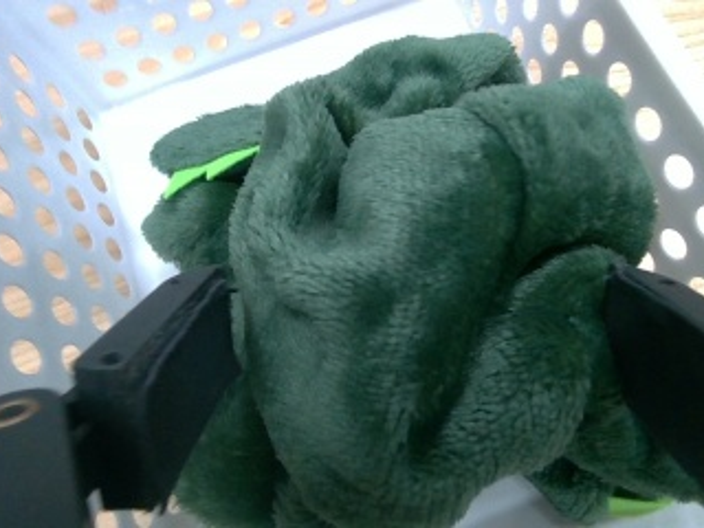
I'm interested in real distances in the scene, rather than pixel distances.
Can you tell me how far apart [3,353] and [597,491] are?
153 mm

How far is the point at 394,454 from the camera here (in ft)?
0.221

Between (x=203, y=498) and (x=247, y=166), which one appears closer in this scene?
(x=203, y=498)

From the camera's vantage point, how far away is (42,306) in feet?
0.409

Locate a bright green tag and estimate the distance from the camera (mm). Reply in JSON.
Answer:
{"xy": [207, 168], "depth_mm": 141}

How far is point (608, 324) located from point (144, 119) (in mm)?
188

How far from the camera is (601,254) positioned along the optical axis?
93 mm

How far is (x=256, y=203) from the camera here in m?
0.088

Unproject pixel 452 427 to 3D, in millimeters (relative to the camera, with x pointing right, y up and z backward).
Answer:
(15, -24, -70)

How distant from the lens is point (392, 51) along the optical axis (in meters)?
0.123

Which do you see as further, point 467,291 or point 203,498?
point 203,498

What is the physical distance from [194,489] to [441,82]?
10.7 centimetres

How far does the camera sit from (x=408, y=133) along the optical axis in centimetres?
8.5

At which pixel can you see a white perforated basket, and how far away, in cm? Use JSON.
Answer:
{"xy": [20, 166], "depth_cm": 13.8}

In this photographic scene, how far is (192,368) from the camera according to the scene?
0.245 feet

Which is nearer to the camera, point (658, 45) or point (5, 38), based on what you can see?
point (658, 45)

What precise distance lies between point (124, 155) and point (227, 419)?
0.477 ft

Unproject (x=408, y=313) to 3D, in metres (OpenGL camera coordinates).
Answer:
(0.008, -0.007, -0.067)

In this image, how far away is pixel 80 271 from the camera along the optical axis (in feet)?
0.480

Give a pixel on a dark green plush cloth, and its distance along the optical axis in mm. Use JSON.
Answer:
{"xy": [416, 254], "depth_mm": 70}
